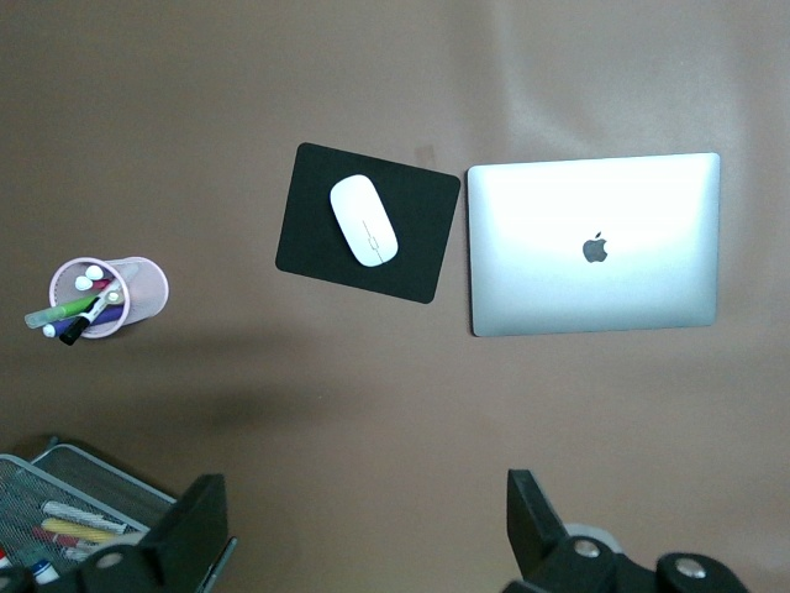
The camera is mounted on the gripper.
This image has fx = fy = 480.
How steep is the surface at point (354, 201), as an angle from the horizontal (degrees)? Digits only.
14

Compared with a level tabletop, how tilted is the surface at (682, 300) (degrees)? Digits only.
1

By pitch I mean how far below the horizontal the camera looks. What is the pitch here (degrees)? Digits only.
83

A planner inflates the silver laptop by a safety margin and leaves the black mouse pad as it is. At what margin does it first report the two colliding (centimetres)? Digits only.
0.9

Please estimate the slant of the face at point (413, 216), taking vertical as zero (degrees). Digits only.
90

